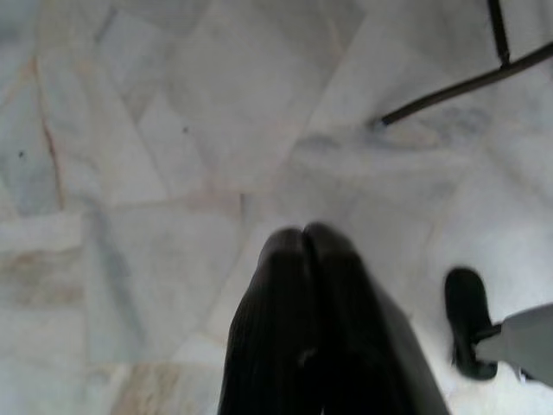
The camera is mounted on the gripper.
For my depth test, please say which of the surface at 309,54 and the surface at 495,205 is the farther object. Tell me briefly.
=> That's the surface at 309,54.
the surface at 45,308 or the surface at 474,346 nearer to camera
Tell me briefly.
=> The surface at 474,346 is nearer.
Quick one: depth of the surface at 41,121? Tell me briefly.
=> The camera is 82.4cm from the surface at 41,121.
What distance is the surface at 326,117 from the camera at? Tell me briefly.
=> Roughly 73.6cm.
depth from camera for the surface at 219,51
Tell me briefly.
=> It's about 83.0cm away.
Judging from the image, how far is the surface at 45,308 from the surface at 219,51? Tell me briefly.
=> It's about 68.5cm.
